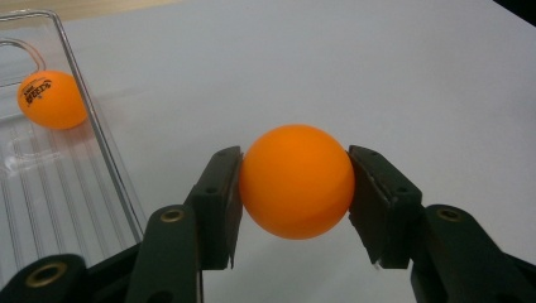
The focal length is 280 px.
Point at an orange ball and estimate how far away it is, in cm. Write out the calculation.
Pixel: (51, 104)
Endpoints: (40, 72), (59, 127)
Size in pixels = √((59 − 40)² + (127 − 72)²) = 58 px
Real size ≈ 3.6 cm
Depth = focal length × real size ÷ size in pixels = 280 × 3.6 ÷ 58 = 17.4 cm
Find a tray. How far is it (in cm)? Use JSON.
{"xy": [71, 212], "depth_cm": 17.5}
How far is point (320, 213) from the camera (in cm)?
7.6
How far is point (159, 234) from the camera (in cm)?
6.3
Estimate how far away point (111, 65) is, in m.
0.245
